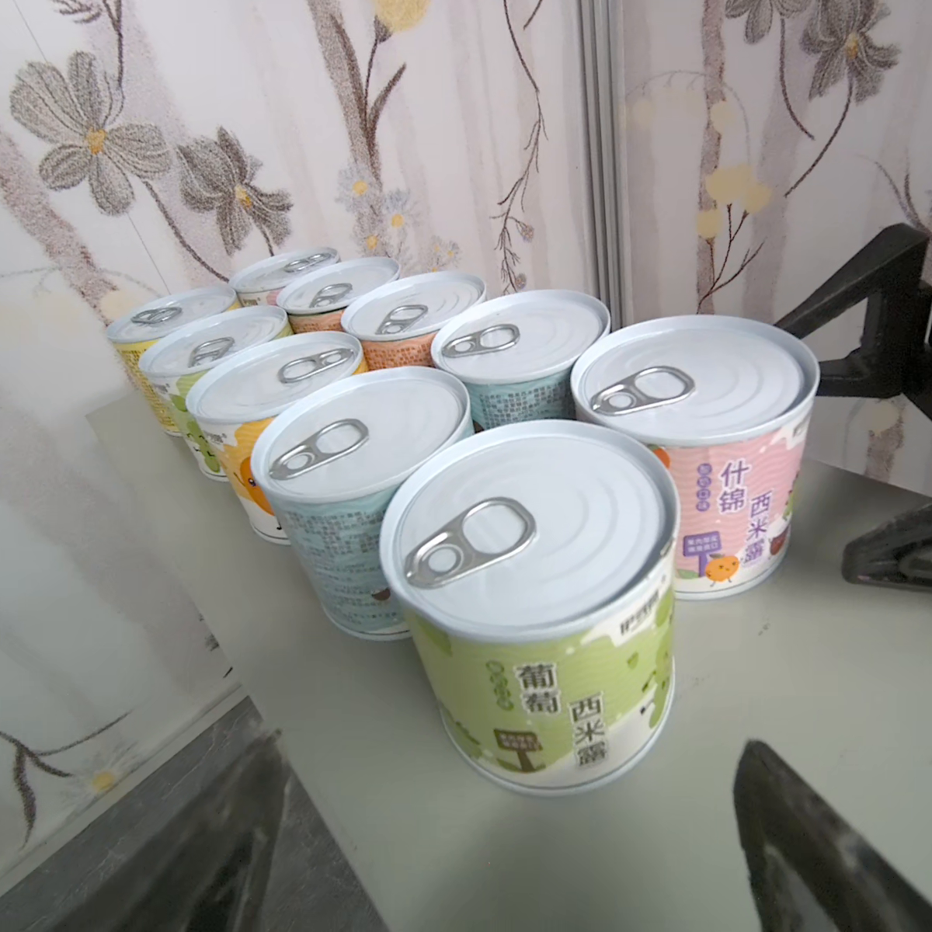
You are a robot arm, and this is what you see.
how to center the jaws on the green can at (528, 529)? left or right, up or down, how much Right 0.7cm / up 1.8cm
Which of the pink can at (704, 386) and the light blue can at (513, 344) has the smaller distance to the fingertips? The pink can
2cm forward along the gripper axis — would that still leave it short of the green can at (528, 529)? Answer yes or no. Yes
